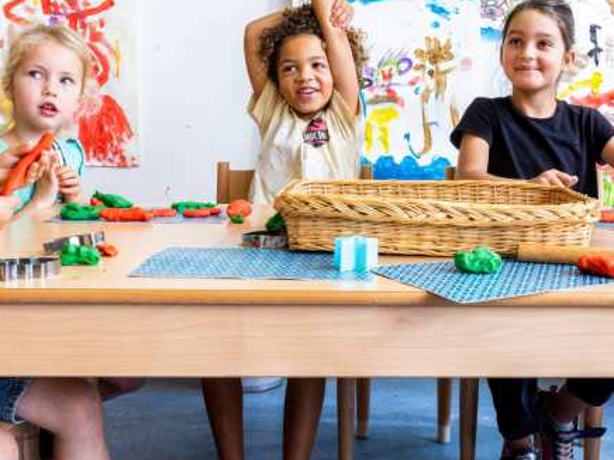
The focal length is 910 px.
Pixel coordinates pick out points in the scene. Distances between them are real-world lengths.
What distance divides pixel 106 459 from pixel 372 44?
187 cm

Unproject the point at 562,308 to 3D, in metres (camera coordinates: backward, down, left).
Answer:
(-1.01, 0.09, -0.29)

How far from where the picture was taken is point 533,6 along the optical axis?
1.96m

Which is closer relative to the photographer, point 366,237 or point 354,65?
point 366,237

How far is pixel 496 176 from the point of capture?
199cm

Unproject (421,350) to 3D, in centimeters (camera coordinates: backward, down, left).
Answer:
(-104, 14, -13)

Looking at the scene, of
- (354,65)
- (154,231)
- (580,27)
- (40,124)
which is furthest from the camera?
(580,27)

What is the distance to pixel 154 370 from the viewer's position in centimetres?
106

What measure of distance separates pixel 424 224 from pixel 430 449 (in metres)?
1.24

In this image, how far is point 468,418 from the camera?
1.98 metres

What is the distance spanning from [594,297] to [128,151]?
228 cm

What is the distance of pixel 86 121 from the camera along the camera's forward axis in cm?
304

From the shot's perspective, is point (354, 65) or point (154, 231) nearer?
point (154, 231)

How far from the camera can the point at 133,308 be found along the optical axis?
105 cm

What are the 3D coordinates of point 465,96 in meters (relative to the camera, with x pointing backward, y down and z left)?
(-2.94, -0.44, -0.52)

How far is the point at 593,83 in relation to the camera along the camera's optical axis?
2895 millimetres

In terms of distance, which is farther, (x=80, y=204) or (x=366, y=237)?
(x=80, y=204)

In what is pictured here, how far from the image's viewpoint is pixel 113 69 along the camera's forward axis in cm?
302

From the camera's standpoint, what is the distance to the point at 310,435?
5.75 feet

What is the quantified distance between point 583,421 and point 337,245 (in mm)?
1146

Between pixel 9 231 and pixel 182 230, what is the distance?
28cm

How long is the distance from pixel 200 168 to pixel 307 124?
0.89 m

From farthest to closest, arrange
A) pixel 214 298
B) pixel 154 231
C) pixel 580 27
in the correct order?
1. pixel 580 27
2. pixel 154 231
3. pixel 214 298
